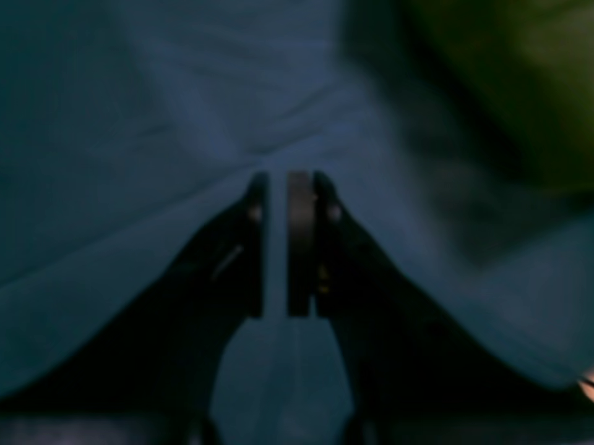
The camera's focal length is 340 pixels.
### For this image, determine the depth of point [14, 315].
20.4 centimetres.

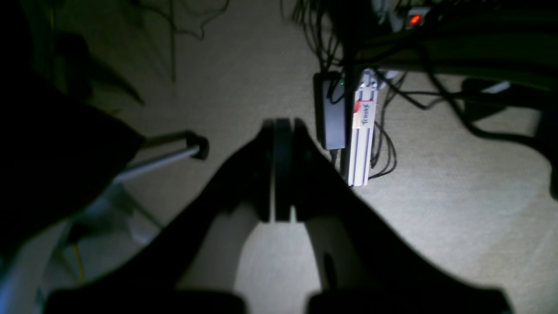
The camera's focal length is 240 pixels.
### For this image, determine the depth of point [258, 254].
81.9 centimetres.

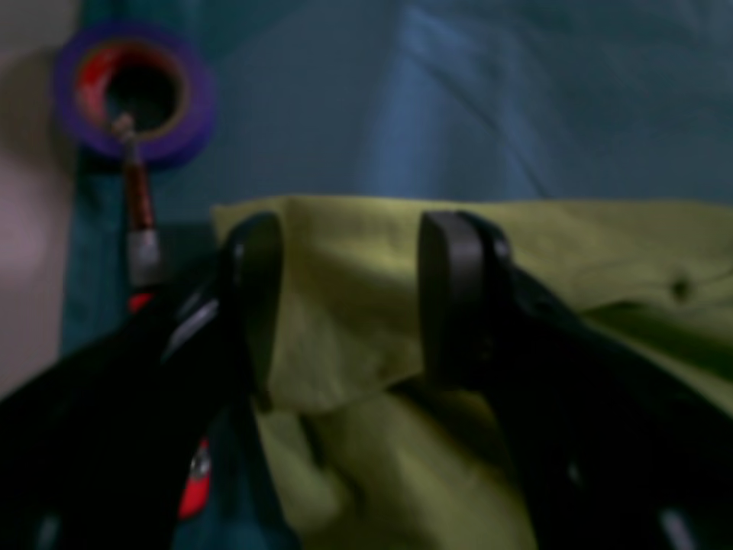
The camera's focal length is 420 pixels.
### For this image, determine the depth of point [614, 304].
16.0 centimetres.

